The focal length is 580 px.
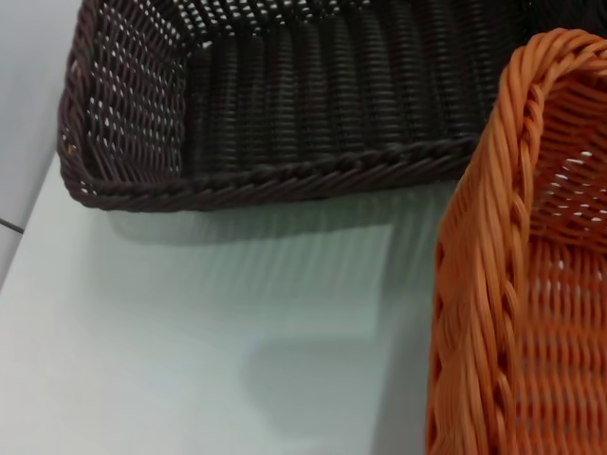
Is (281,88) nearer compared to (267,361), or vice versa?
(267,361)

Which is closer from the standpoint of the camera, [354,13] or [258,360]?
[258,360]

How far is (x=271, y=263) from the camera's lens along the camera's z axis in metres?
0.39

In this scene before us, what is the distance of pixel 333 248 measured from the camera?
0.38 m

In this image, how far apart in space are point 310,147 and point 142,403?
21.1 cm

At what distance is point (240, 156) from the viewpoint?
1.457 feet

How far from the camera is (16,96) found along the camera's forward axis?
0.48 meters

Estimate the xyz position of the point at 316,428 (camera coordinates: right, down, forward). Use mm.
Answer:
(11, 116, 337)

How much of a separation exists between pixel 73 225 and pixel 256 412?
221mm

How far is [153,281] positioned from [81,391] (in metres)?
0.09

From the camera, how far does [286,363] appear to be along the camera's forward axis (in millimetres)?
359

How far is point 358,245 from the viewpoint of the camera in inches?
14.93

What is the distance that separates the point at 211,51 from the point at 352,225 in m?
0.22

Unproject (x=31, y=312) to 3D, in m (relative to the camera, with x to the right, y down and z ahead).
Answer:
(-0.199, 0.062, 0.437)

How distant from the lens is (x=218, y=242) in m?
0.41

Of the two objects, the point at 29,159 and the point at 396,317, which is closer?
the point at 396,317

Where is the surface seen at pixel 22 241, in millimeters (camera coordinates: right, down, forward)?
(-222, 9, 472)

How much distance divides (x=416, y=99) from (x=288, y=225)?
0.433ft

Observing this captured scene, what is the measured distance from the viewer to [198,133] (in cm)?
46.6

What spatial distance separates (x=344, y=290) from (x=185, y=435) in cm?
13.4

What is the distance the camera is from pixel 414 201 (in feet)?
1.25
